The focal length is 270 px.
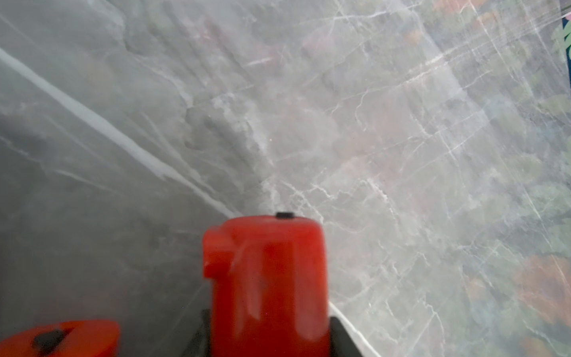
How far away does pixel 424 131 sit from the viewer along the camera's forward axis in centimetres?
18.5

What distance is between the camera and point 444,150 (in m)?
0.19

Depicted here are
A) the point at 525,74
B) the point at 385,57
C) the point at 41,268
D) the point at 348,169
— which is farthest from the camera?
the point at 525,74

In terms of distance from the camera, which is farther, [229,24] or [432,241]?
[432,241]

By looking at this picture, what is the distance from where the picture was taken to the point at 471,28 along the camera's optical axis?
0.24 meters

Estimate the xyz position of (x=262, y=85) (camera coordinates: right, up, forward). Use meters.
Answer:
(-0.012, 0.042, 0.128)

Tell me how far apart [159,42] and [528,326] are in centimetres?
31.8

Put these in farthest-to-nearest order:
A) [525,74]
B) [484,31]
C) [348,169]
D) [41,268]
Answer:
[525,74] → [484,31] → [348,169] → [41,268]

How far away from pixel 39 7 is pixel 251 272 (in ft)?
0.36

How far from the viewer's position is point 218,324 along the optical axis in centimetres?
7.3

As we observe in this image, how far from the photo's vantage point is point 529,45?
293 mm

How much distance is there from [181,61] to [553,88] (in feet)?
1.31

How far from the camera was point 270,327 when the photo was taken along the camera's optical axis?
0.226 feet

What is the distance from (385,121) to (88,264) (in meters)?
0.16

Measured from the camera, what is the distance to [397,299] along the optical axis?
0.15 m

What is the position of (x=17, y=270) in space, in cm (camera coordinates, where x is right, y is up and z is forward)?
(-8.2, -2.6, 7.8)

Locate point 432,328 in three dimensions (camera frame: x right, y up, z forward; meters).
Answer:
(0.090, -0.086, 0.166)

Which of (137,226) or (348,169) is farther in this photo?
(348,169)

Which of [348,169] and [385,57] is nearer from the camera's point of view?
[348,169]

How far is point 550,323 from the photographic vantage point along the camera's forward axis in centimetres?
24.0

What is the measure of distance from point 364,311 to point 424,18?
0.646 ft

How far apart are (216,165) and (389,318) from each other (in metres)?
0.12

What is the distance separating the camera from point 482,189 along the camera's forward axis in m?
0.21
